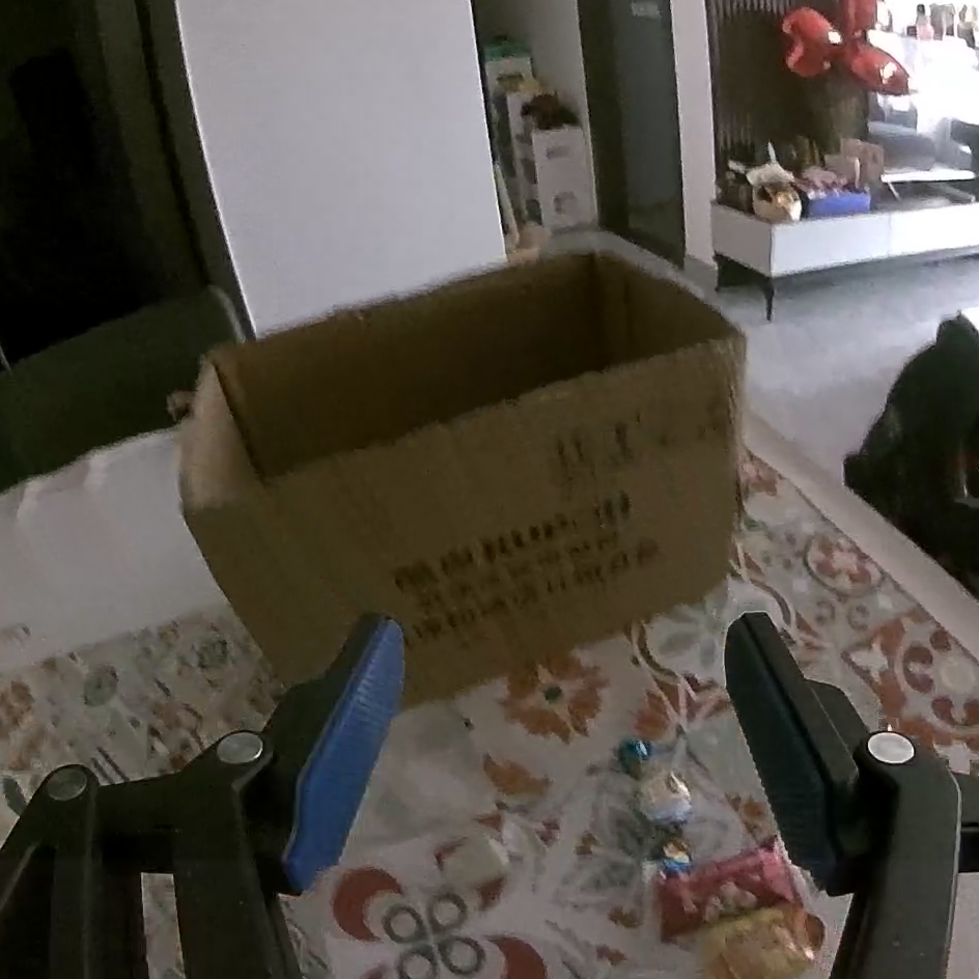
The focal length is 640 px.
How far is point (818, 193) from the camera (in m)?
2.062
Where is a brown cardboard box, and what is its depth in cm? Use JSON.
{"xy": [499, 460], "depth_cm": 23.1}
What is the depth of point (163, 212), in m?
1.150
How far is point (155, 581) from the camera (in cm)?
38.6
